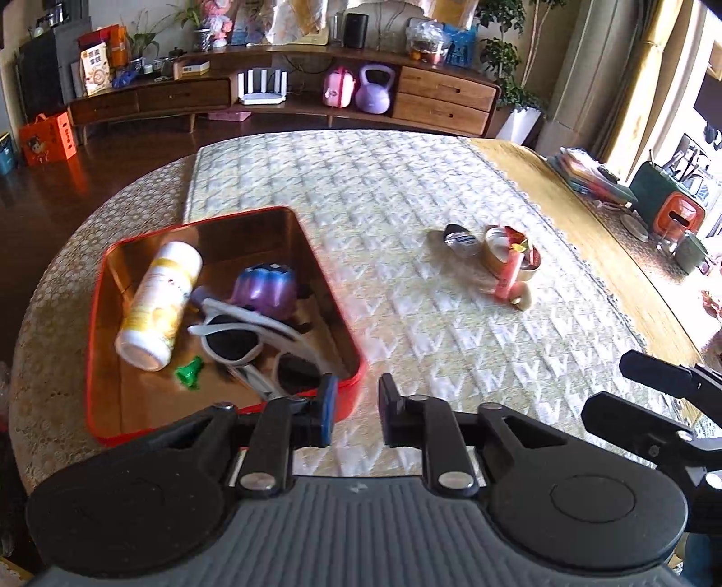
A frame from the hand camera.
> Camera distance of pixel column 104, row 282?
21.8 centimeters
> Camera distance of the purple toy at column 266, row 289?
23.7 centimeters
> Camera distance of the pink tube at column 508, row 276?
32.2 centimeters
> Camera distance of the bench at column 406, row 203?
42.5 centimeters
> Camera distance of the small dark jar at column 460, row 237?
36.8 centimeters
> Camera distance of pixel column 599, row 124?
127.2 centimeters
